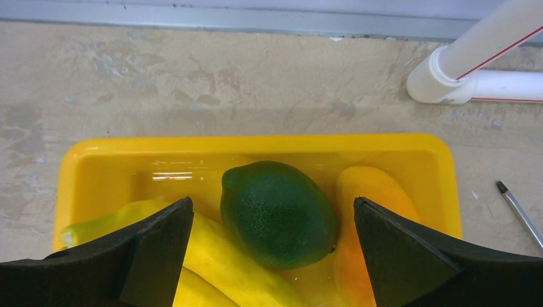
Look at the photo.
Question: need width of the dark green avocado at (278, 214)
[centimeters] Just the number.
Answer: 6.9

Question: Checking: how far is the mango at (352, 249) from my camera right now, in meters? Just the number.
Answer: 0.183

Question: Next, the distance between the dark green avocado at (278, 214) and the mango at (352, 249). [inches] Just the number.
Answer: 2.3

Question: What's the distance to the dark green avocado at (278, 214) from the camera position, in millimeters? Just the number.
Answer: 168

